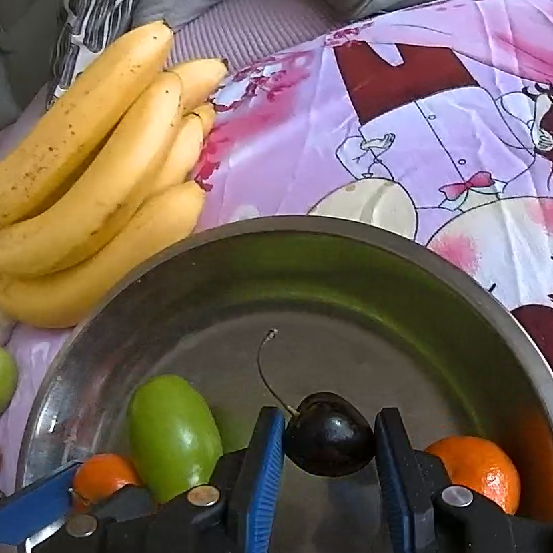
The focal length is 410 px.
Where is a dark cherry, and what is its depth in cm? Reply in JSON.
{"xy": [329, 443], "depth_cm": 11.1}
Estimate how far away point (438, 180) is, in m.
0.185
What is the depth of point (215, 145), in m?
0.264
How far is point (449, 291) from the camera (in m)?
0.129
